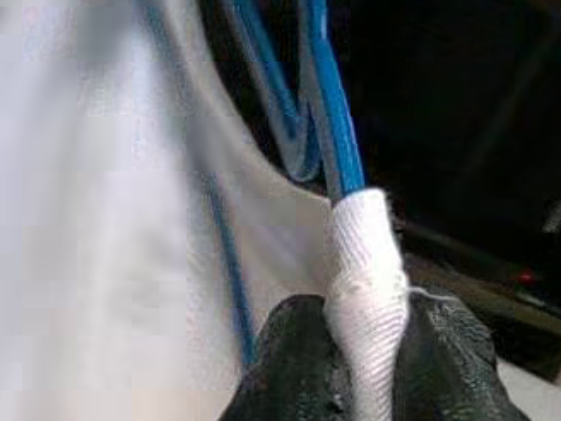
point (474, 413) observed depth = 2.6 in.
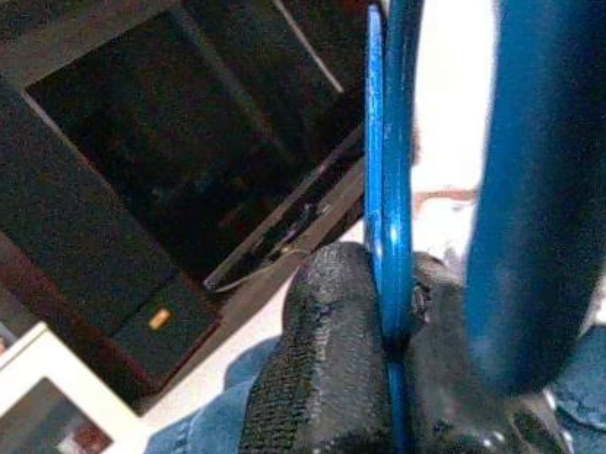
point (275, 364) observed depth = 2.8 in.
